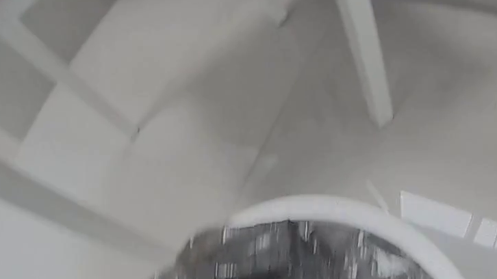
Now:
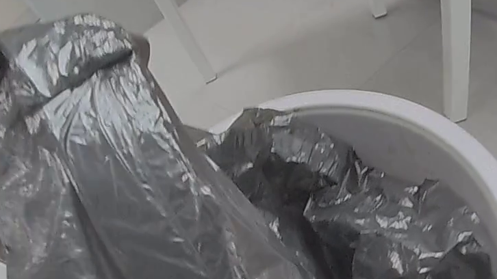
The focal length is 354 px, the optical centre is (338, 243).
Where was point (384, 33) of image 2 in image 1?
[290, 39]
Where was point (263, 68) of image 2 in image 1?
[182, 108]
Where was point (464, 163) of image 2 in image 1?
[414, 249]
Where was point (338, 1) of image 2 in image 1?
[235, 14]
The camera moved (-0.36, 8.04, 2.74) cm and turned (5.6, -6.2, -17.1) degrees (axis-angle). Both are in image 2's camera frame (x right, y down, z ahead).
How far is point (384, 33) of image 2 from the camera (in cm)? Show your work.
In image 1: (290, 39)
Lens distortion: too large to triangulate
Depth by eye ≈ 61.7 cm
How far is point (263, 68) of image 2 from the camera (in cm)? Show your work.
In image 1: (182, 108)
Lens distortion: too large to triangulate
Depth by eye ≈ 64.4 cm
